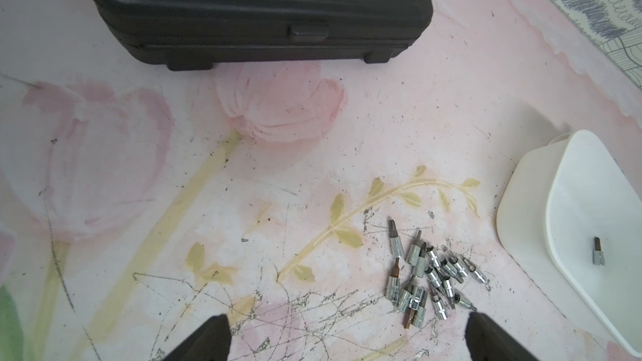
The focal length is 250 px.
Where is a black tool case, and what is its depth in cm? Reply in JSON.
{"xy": [188, 18], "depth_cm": 14.3}
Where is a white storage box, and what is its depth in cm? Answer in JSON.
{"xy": [571, 200], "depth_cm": 36.3}
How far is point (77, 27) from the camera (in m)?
0.17
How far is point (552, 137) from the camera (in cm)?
37.2
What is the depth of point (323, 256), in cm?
21.9
